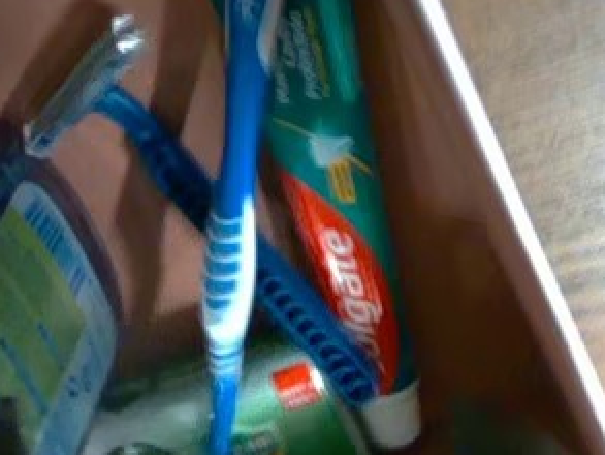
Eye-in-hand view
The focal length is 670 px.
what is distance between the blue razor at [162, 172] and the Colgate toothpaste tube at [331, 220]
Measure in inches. About 1.8 inches
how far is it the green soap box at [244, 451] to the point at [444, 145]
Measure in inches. About 4.1 inches
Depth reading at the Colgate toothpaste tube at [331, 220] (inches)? About 6.8 inches
